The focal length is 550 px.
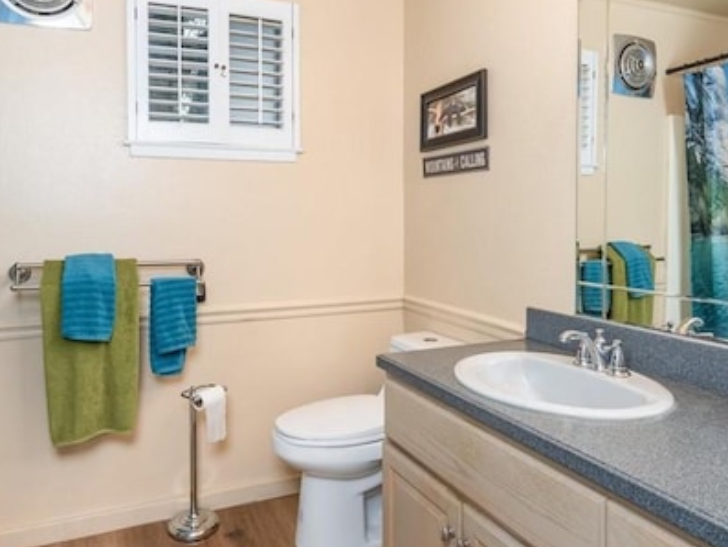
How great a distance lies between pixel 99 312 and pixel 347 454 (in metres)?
1.00

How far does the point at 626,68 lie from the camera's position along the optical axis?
1552 mm

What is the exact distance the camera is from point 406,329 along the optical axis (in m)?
2.61

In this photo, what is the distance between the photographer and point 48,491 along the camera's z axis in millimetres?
2071

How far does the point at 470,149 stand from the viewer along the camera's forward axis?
207 centimetres

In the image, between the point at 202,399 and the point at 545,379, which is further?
the point at 202,399

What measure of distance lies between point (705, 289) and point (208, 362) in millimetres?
1758

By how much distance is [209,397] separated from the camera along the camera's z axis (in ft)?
6.88

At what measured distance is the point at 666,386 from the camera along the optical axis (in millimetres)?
1339

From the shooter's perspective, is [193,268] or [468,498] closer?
[468,498]

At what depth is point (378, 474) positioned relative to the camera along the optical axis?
2.03 metres

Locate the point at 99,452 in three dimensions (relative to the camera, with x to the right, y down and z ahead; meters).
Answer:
(-1.02, 0.68, 2.13)

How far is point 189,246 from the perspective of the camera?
2.18 metres

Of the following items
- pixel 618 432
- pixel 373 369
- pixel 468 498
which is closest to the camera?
pixel 618 432

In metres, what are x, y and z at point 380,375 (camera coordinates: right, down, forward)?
(0.07, 0.46, 2.58)

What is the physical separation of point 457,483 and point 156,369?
1.28m

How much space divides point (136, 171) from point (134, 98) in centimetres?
28

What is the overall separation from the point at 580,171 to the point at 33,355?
2.01 metres

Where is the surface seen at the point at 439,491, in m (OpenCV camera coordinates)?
(0.18, 0.52, 1.38)

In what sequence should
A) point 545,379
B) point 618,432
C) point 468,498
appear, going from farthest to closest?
point 545,379, point 468,498, point 618,432

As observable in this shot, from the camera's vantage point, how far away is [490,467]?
120cm

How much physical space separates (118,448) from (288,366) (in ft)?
2.41

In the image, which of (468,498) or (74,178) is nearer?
(468,498)
